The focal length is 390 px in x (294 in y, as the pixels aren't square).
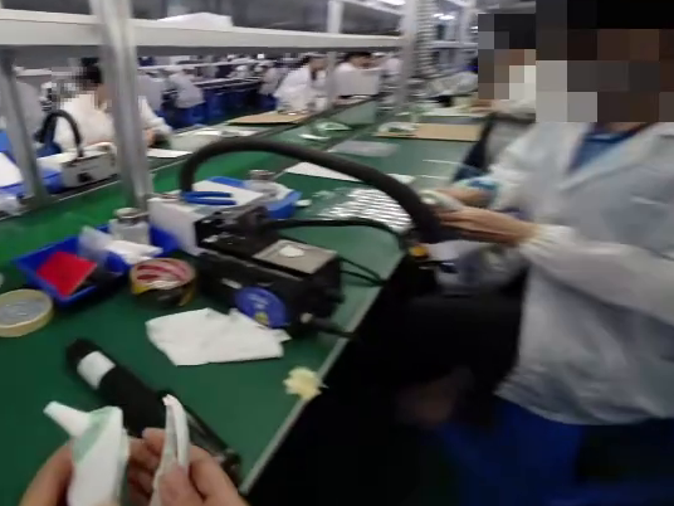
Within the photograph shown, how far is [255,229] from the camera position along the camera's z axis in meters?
0.497

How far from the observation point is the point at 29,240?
0.687m

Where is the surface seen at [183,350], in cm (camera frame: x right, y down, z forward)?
(-15.5, 14.4, 44.7)

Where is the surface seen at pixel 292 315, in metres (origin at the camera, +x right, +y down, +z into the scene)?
(-0.048, 0.092, 0.502)

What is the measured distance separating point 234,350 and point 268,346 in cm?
3.8

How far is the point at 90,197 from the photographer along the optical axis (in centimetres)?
97.0

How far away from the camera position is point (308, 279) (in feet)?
1.620

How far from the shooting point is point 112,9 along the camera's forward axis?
1.336ft

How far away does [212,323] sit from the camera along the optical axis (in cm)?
49.7

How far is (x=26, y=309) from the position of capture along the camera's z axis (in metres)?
0.425

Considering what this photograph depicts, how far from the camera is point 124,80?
0.478 m

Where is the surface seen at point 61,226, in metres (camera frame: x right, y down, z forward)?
(-0.587, -0.045, 0.779)

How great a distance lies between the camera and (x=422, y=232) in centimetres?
60.1
